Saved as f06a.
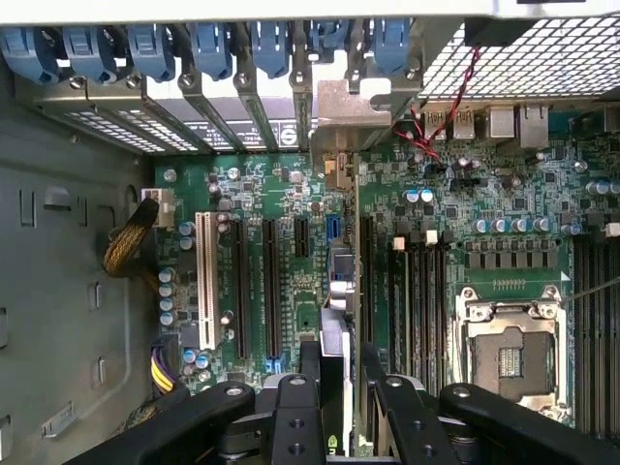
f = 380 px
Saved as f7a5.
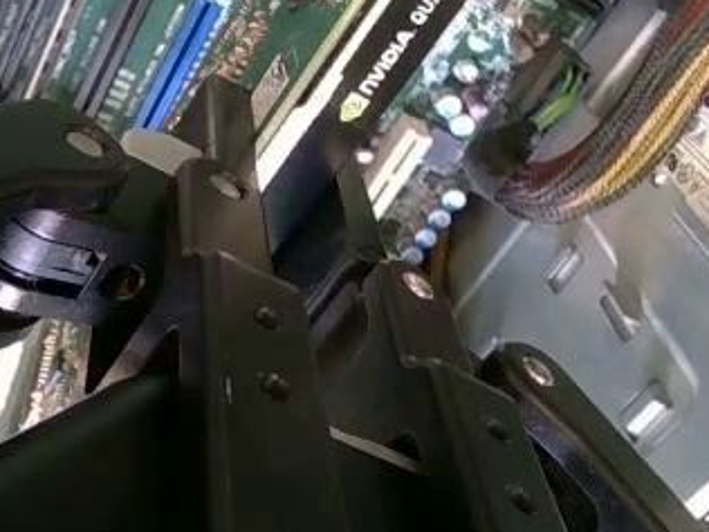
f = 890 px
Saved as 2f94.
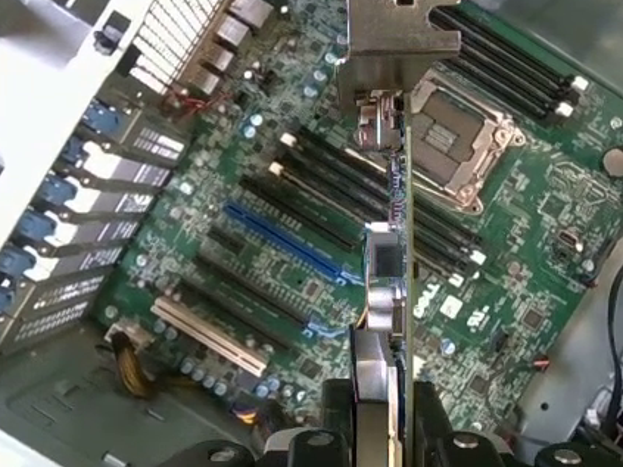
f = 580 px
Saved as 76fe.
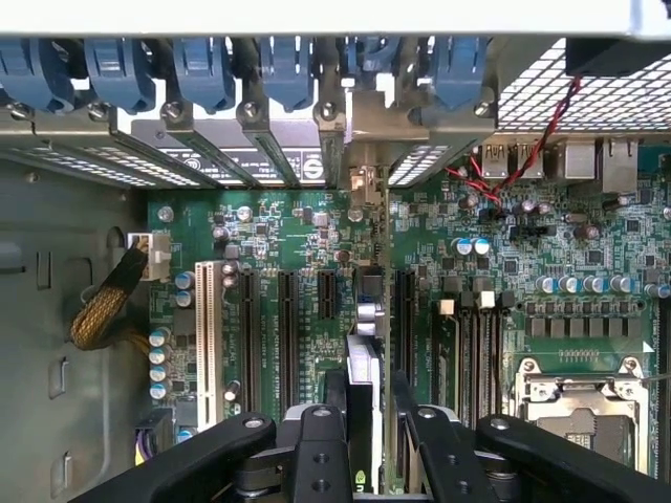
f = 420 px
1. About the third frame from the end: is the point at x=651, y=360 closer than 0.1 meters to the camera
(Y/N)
N.
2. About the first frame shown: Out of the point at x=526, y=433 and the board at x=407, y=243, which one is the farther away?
Probably the board at x=407, y=243.
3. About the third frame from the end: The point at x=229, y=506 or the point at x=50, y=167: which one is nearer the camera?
The point at x=229, y=506 is closer.
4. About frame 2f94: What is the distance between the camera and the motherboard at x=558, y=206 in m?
I'd say 0.393 meters.
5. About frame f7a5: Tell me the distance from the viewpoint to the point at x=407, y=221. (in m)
0.326 meters or so.
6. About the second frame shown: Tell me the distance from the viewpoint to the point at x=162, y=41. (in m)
That's 0.278 meters.
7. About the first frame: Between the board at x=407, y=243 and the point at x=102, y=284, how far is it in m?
They're about 0.173 meters apart.
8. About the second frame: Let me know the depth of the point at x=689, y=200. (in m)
Roughly 0.243 meters.
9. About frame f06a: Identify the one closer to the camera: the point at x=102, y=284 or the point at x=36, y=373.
Looks like the point at x=36, y=373.
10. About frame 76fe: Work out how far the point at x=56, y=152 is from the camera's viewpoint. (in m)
The camera is 0.126 meters from the point at x=56, y=152.
